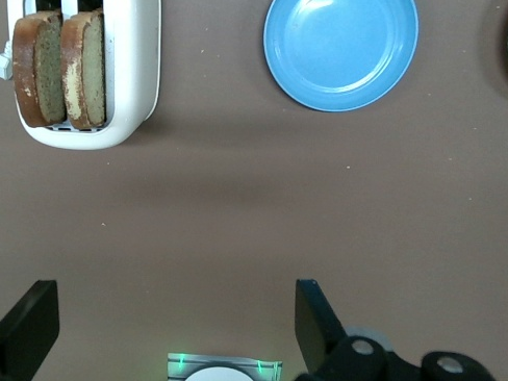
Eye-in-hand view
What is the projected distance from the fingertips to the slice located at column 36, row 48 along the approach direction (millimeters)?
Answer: 187 mm.
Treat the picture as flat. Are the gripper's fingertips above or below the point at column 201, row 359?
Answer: Above.
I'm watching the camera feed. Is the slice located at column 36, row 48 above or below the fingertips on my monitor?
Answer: Above.
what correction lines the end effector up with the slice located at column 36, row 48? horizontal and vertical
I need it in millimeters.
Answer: Left by 131 mm; up by 120 mm.
